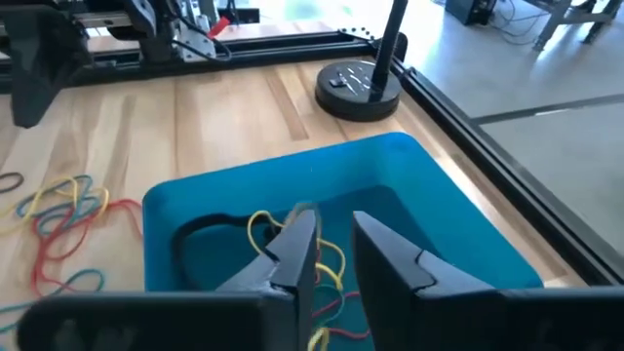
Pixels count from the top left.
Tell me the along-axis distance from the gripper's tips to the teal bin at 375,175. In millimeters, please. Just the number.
233

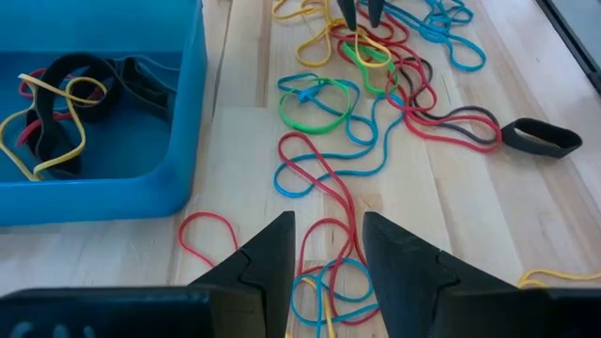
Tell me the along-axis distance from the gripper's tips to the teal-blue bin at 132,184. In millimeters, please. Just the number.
39

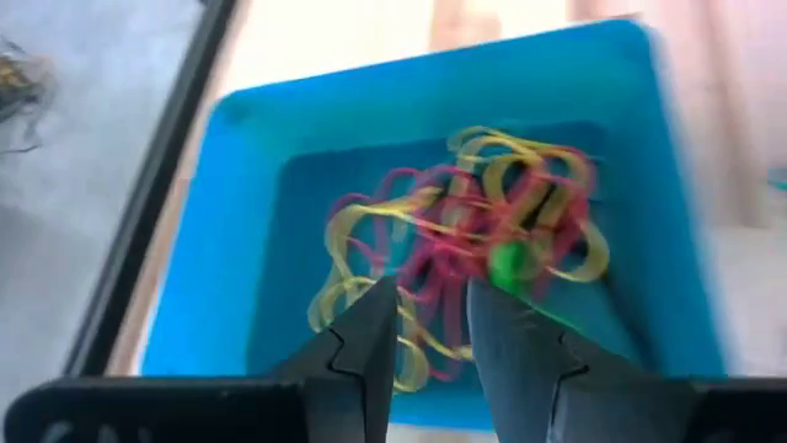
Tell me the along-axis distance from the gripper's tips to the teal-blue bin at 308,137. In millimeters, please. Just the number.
188

